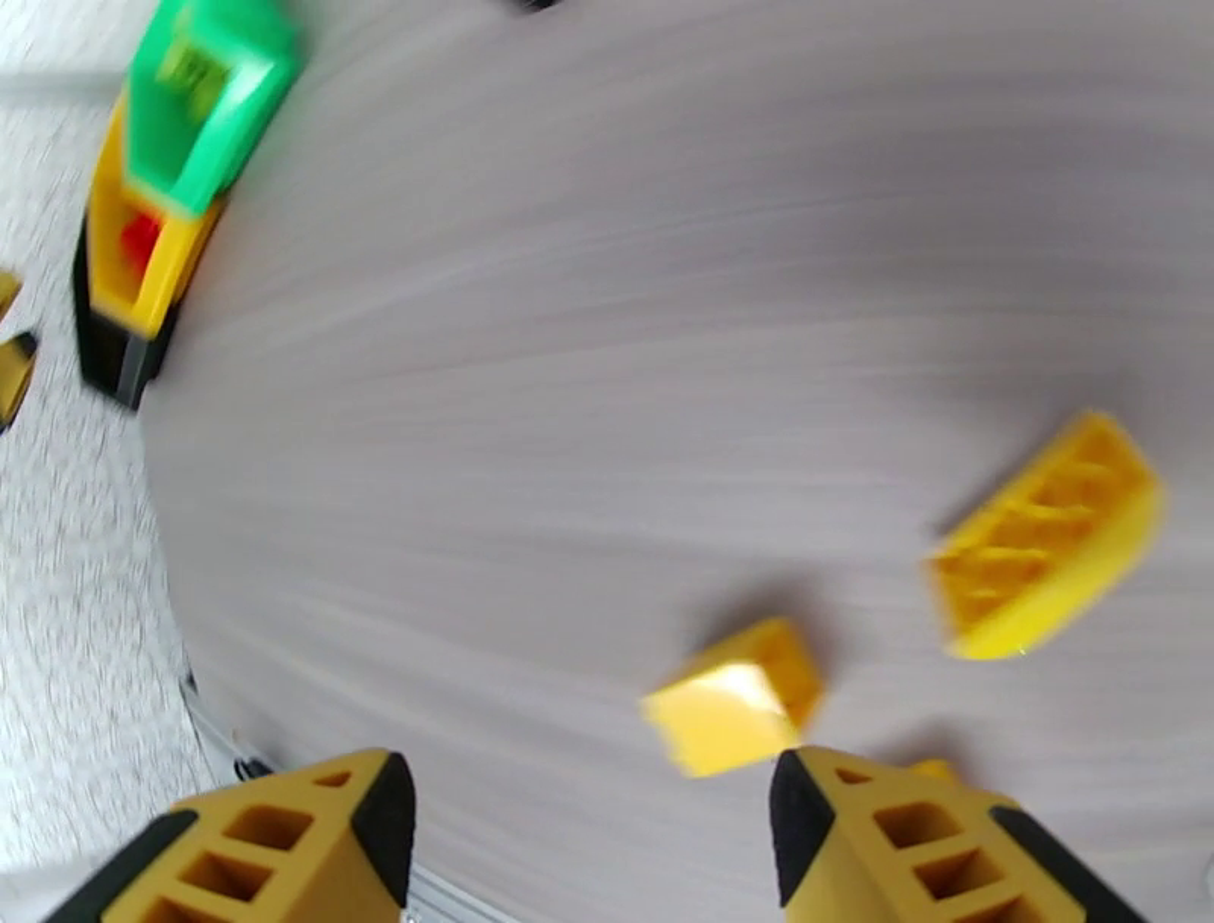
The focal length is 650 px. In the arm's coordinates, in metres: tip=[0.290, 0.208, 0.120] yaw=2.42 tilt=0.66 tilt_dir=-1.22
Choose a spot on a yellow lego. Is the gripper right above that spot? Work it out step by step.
Yellow lego: at (1064, 530)
Spot straight below the gripper: (824, 578)
Error right in the picture ~ 0.067 m
Error up in the picture ~ 0.028 m
Picture right, in the arm's axes = (cos(yaw), sin(yaw)) = (cos(2.42), sin(2.42)) = (-0.751, 0.661)
Picture up, in the arm's axes = (-sin(yaw), cos(yaw)) = (-0.661, -0.751)
Move = error right * picture right + error up * picture up = 0.067 * (-0.751, 0.661) + 0.028 * (-0.661, -0.751) = (-0.069, 0.023) m
Target = tip + move = (0.290, 0.208) + (-0.069, 0.023) = (0.221, 0.231) m
Length of the move = sqrt((-0.069)**2 + 0.023**2) = 0.073 m
Lined up (within 0.02 m)? 0.073 >= 0.02, so no
